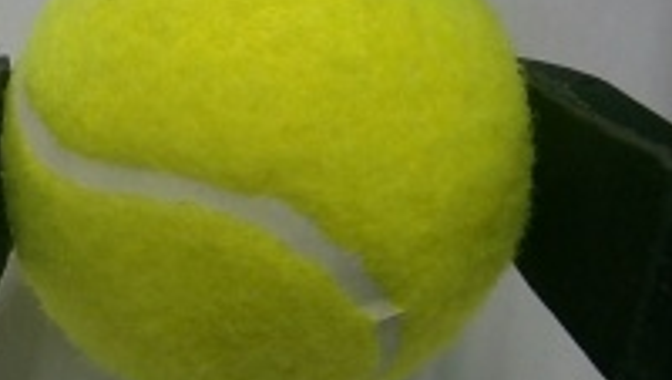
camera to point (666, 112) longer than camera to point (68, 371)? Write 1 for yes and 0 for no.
1
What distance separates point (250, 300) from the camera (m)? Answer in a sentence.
Relative to the camera, point (250, 300) sits at a depth of 0.074 m.
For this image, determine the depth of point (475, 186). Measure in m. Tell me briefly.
The scene depth at point (475, 186) is 0.079 m.
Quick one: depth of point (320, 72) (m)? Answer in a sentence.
From where the picture was taken, point (320, 72) is about 0.071 m away.
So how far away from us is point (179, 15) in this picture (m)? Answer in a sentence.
Seen from the camera, point (179, 15) lies at a depth of 0.071 m.
